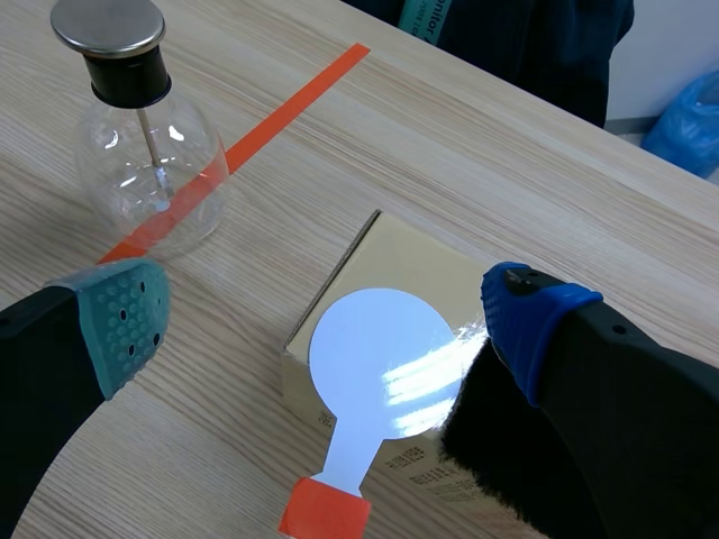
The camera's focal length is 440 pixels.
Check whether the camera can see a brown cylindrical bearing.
Nope
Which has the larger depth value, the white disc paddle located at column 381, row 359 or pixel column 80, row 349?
white disc paddle located at column 381, row 359
